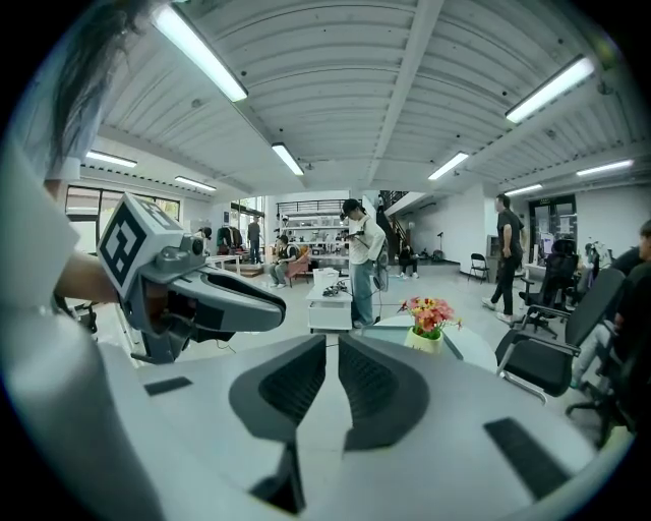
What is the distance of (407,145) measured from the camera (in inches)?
90.83

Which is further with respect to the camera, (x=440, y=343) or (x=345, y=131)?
(x=345, y=131)

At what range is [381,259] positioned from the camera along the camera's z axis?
161.0 centimetres

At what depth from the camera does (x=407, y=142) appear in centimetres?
224.8

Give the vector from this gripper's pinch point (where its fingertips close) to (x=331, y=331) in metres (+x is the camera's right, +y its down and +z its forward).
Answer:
(0.026, 0.817, 1.630)

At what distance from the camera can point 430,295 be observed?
266.2cm

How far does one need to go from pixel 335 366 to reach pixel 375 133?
3280 millimetres

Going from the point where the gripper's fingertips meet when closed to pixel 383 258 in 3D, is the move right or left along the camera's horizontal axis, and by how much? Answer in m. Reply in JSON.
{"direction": "right", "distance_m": 0.594}

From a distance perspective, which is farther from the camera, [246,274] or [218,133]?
[246,274]

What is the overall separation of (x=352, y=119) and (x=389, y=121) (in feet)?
1.774

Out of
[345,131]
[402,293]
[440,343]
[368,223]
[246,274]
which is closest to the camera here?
[440,343]

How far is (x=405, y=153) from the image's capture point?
259.2 centimetres

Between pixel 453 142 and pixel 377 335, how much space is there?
341.6 centimetres

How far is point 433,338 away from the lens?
0.388m

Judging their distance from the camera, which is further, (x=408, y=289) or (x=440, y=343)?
(x=408, y=289)

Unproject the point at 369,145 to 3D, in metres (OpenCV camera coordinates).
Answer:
(0.755, -2.130, 2.460)

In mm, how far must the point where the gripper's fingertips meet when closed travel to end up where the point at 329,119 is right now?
2712

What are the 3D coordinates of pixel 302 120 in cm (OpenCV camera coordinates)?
(-39.9, -204.9, 181.9)

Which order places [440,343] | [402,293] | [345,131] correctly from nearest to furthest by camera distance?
[440,343]
[345,131]
[402,293]

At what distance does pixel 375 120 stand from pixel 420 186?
9.926ft

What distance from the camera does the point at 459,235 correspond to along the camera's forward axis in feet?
13.672

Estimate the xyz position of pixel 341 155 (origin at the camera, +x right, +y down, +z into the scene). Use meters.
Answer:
(0.246, -2.160, 2.865)

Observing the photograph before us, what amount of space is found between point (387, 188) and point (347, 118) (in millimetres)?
2741

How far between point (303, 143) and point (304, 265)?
102.84 inches

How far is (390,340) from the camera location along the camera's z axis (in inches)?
20.53

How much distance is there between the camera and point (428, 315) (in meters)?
0.371

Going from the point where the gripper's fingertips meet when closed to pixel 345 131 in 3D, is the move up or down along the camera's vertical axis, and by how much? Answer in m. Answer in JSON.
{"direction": "up", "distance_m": 2.141}
